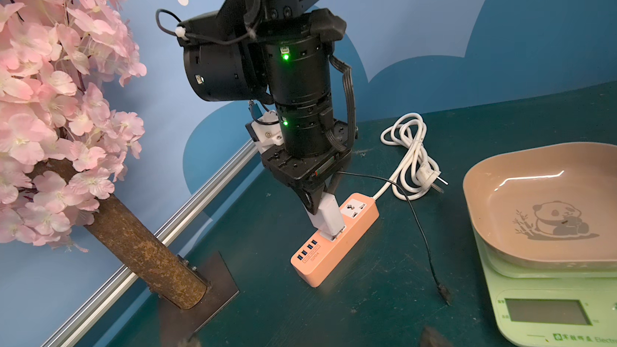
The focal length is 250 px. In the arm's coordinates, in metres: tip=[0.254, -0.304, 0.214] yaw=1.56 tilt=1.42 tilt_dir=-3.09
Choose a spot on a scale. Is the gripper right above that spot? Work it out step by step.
Scale: at (573, 337)
Going straight down, the gripper lands: below the image
Offset right in the image ~ 0.153 m
Offset up in the image ~ 0.051 m
Image right, in the arm's axes = (cos(yaw), sin(yaw)) = (cos(1.56), sin(1.56)) = (0.011, 1.000)
Image up, in the arm's axes = (-sin(yaw), cos(yaw)) = (-1.000, 0.011)
Move = offset right * image right + offset up * image up = 0.153 * (0.011, 1.000) + 0.051 * (-1.000, 0.011) = (-0.049, 0.154) m
New position = tip + move = (0.254, -0.304) + (-0.049, 0.154) = (0.205, -0.150) m
Length of the move = sqrt((-0.049)**2 + 0.154**2) = 0.162 m
Lined up (within 0.02 m)? 0.162 >= 0.02, so no
